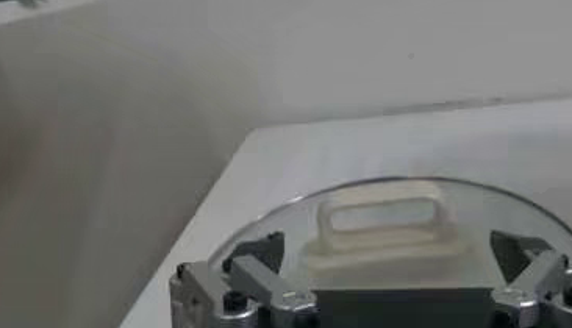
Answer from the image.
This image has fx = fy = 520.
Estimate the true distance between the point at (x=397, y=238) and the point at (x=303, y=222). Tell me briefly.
Around 0.118 m.
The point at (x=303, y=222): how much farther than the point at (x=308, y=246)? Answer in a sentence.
That's about 0.070 m.
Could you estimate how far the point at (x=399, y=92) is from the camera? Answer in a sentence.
I'd say 0.643 m.
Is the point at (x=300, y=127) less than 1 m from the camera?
yes
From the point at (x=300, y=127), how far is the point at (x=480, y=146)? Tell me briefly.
Straight line: 0.232 m.
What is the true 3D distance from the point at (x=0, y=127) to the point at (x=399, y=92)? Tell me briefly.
Roughly 0.544 m in a straight line.
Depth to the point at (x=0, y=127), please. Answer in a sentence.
The depth is 0.759 m.
